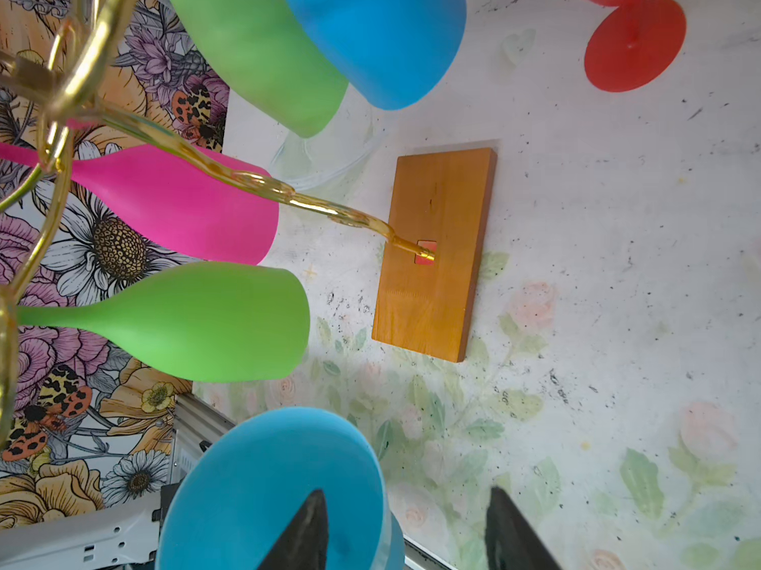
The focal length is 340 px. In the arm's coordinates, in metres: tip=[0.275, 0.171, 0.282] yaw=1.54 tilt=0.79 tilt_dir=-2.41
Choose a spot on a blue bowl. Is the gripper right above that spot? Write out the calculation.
Blue bowl: pixel (390, 36)
Spot straight below the gripper: (567, 387)
Offset right in the picture ≈ -0.042 m
Offset up in the picture ≈ 0.187 m
Picture right, in the arm's axes = (cos(yaw), sin(yaw)) = (cos(1.54), sin(1.54)) = (0.031, 1.000)
Picture up, in the arm's axes = (-sin(yaw), cos(yaw)) = (-1.000, 0.031)
Move = offset right * picture right + offset up * picture up = -0.042 * (0.031, 1.000) + 0.187 * (-1.000, 0.031) = (-0.188, -0.036) m
Target = tip + move = (0.275, 0.171) + (-0.188, -0.036) = (0.087, 0.135) m
Distance to move = sqrt((-0.188)^2 + (-0.036)^2) = 0.191 m
Lined up (within 0.02 m)? 0.191 >= 0.02, so no
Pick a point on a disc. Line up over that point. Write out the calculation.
Disc: pixel (636, 40)
Spot straight below the gripper: (567, 387)
Offset right in the picture ≈ 0.066 m
Offset up in the picture ≈ 0.285 m
Picture right, in the arm's axes = (cos(yaw), sin(yaw)) = (cos(1.54), sin(1.54)) = (0.031, 1.000)
Picture up, in the arm's axes = (-sin(yaw), cos(yaw)) = (-1.000, 0.031)
Move = offset right * picture right + offset up * picture up = 0.066 * (0.031, 1.000) + 0.285 * (-1.000, 0.031) = (-0.283, 0.075) m
Target = tip + move = (0.275, 0.171) + (-0.283, 0.075) = (-0.008, 0.246) m
Distance to move = sqrt((-0.283)^2 + 0.075^2) = 0.293 m
Lined up to begin with (within 0.02 m)? 0.293 >= 0.02, so no
